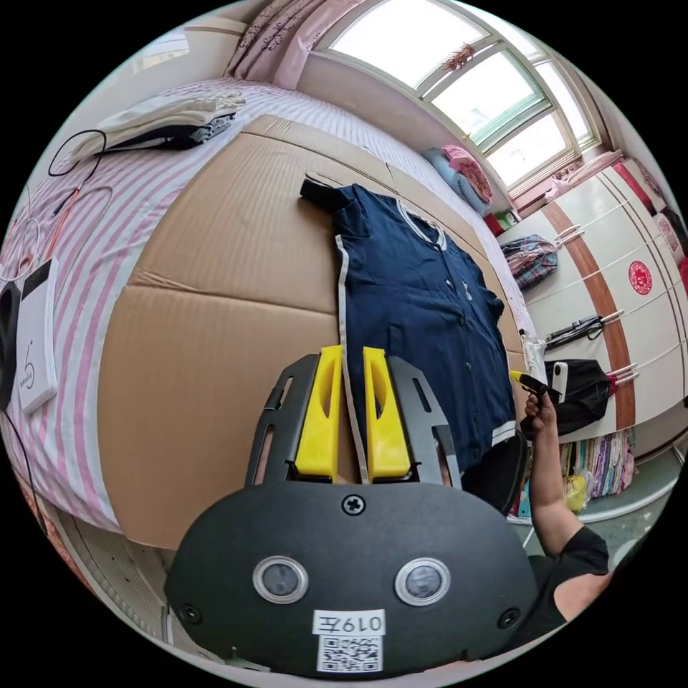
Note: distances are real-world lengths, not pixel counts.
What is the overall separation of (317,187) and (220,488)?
533 millimetres

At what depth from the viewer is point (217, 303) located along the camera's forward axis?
228 mm

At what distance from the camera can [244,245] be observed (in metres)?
0.27

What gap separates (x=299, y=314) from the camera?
0.941 feet

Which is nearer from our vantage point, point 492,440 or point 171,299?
point 171,299

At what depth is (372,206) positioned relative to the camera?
0.50 metres

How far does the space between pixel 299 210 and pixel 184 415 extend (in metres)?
0.41

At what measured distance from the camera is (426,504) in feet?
0.15

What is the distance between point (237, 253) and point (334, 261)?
17.1cm

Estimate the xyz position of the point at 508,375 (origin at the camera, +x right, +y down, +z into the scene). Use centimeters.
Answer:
(63.0, 10.8, 63.6)

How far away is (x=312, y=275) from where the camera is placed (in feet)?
1.05

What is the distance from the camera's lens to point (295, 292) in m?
0.29

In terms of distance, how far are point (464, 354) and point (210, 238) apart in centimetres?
60.7

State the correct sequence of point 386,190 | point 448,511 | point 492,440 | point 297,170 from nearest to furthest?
point 448,511 < point 297,170 < point 492,440 < point 386,190

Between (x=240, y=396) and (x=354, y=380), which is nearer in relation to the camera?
(x=240, y=396)

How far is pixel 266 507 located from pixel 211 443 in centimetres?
19.8

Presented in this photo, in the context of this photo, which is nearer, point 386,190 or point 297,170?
point 297,170

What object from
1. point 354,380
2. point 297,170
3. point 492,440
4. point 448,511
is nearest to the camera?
point 448,511

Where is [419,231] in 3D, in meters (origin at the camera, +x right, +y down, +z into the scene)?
(0.243, -0.390, 0.588)

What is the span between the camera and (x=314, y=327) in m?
0.29

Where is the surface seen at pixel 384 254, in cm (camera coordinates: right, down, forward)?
(8.6, -21.6, 43.4)

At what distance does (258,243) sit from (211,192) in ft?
0.56

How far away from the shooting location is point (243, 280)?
0.839 ft
